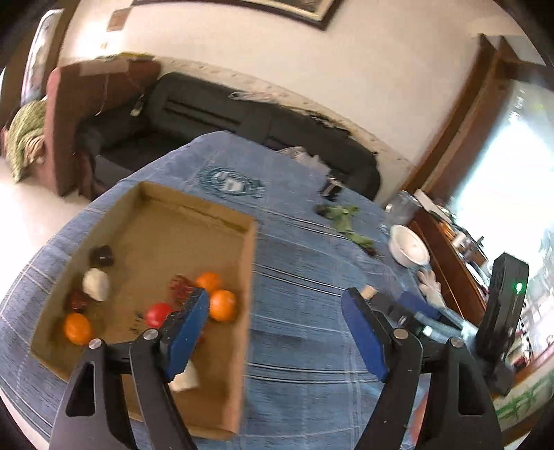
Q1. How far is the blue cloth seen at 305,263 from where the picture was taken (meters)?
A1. Looks like 0.375 meters.

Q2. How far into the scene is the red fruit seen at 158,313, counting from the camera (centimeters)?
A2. Looks like 17.7 centimeters.

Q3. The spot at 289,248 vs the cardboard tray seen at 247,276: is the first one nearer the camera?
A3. no

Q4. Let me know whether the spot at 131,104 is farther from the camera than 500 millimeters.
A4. yes

